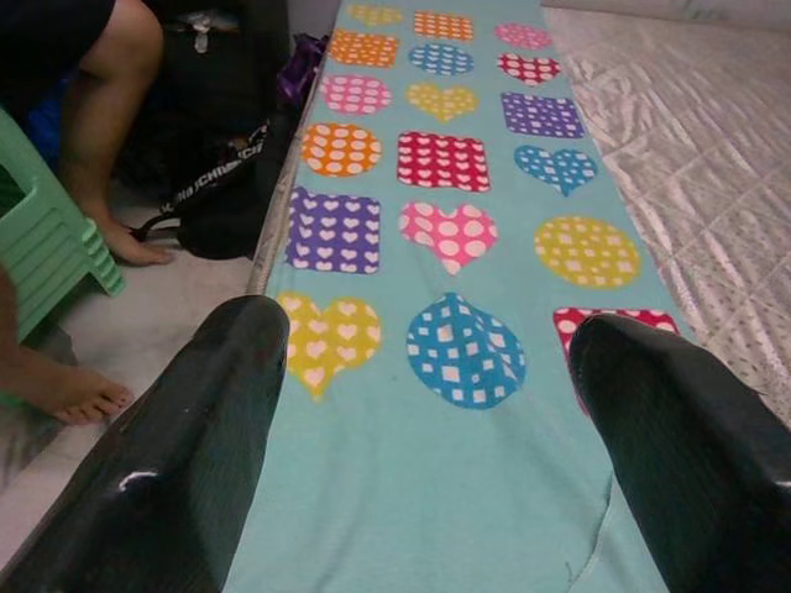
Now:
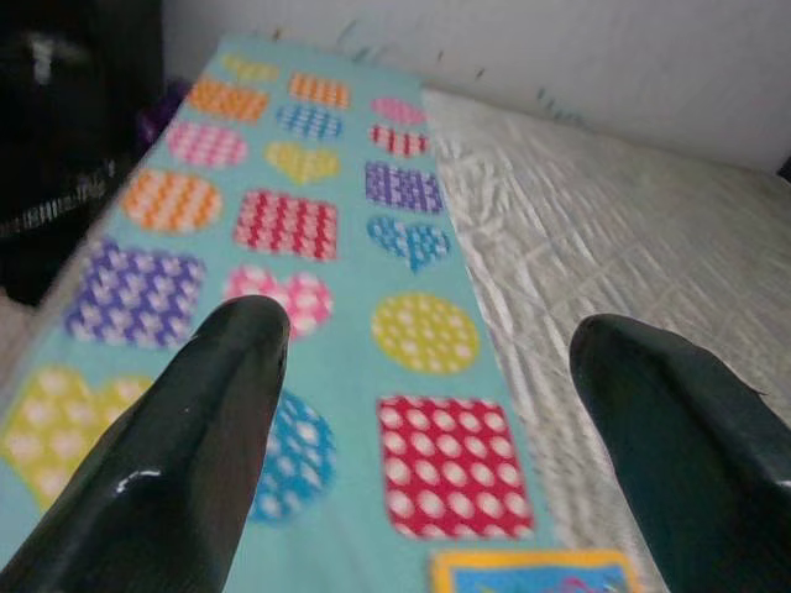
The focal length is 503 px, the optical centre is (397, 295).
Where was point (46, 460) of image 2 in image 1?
[307, 362]
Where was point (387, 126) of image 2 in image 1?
[515, 54]
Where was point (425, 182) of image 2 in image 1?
[562, 108]
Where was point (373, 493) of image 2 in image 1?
[563, 385]
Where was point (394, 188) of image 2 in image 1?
[533, 117]
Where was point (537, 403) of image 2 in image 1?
[705, 313]
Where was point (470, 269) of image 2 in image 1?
[620, 190]
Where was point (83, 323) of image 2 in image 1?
[301, 259]
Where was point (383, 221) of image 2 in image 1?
[528, 151]
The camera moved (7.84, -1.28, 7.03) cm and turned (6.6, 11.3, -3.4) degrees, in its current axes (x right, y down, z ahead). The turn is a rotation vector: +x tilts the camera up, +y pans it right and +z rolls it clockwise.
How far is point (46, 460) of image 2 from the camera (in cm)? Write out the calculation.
Same point in image 1: (307, 362)
Lens distortion: small
With the camera's turn undone = (307, 362) rotated by (-6.6, -11.3, 3.4) degrees = (190, 419)
Parallax in x = 190 − 46 = 144 px
Pixels from centre = 190 − 397 = -207 px
Depth = (focal length × move right − pixels from centre × move ahead) ÷ parallax = (503 × 7.84 − (-207) × 7.03) ÷ 144 = (3943.52 − (-1455.21)) ÷ 144 = 5398.73 ÷ 144 = 37.5 cm
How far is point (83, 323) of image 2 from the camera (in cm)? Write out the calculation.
Same point in image 1: (301, 259)
Lens distortion: small
With the camera's turn undone = (301, 259) rotated by (-6.6, -11.3, 3.4) degrees = (194, 308)
Parallax in x = 194 − 83 = 111 px
Pixels from centre = 194 − 397 = -203 px
Depth = (focal length × move right − pixels from centre × move ahead) ÷ parallax = (503 × 7.84 − (-203) × 7.03) ÷ 111 = (3943.52 − (-1427.09)) ÷ 111 = 5370.61 ÷ 111 = 48.4 cm
